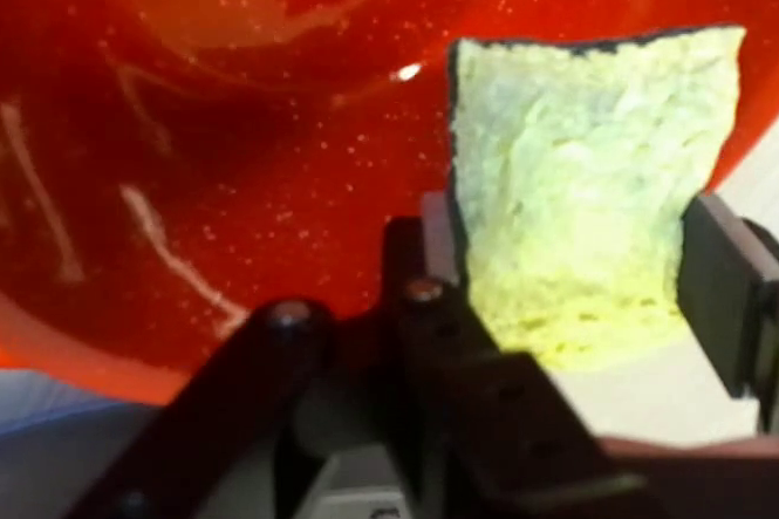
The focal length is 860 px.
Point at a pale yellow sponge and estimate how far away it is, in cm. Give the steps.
Pixel: (589, 124)
Opposite edges: (452, 200), (691, 198)
Apparent size = sqrt((691 - 452)^2 + (200 - 198)^2) = 239 px
Physical size ≈ 4.5 cm
Depth = focal length * physical size / apparent size = 860 * 4.5 / 239 = 16.2 cm
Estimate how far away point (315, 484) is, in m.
0.12
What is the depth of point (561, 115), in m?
0.15
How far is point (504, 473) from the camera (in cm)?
8.6
